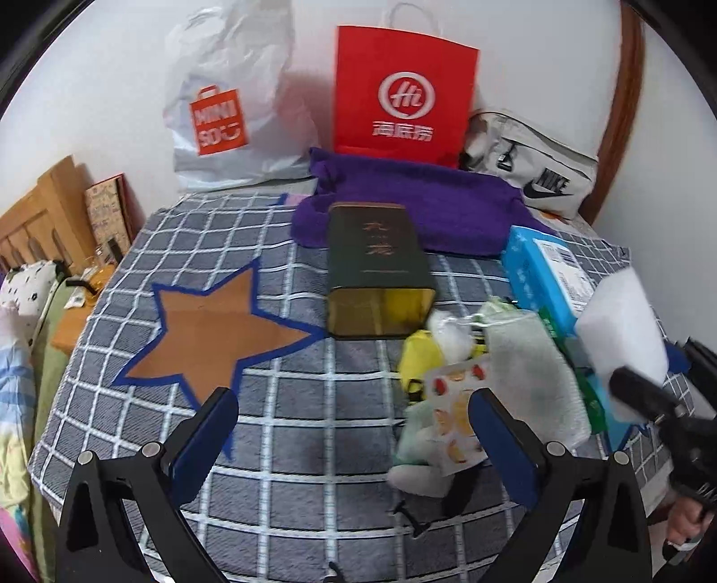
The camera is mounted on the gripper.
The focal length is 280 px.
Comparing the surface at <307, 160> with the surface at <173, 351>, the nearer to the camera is the surface at <173, 351>.
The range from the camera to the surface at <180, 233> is 30.6 centimetres.
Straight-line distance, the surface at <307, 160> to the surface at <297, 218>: 17.3 centimetres.
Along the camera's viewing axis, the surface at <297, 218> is 28.5 centimetres out.
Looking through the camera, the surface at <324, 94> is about 40.5 centimetres away.
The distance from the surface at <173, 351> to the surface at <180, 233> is 18.8 centimetres.
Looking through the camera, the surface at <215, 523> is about 12.4 centimetres away.
